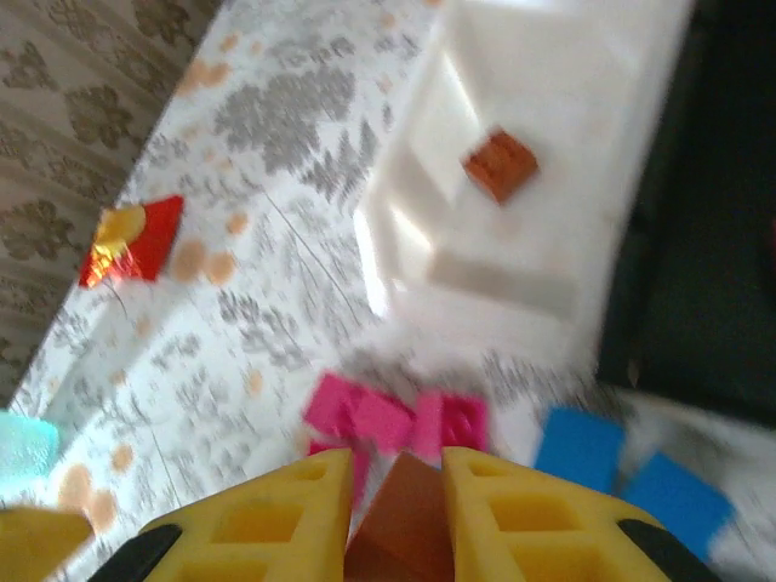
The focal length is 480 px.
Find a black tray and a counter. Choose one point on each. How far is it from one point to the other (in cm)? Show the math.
Black tray: pixel (703, 243), depth ≈ 23.1 cm
Counter: pixel (243, 315), depth ≈ 35.4 cm
Difference across the image ≈ 26.8 cm
Depth difference = 35.4 - 23.1 = 12.3 cm
Distance = √(difference across the image² + depth difference²) = √(26.8² + 12.3²) = 29.5 cm
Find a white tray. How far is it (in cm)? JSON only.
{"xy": [485, 279], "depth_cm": 27.8}
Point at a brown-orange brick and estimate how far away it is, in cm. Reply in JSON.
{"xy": [406, 526], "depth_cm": 8.3}
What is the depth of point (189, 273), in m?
0.395
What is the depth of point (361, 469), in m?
0.265
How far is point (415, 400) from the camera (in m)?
0.275
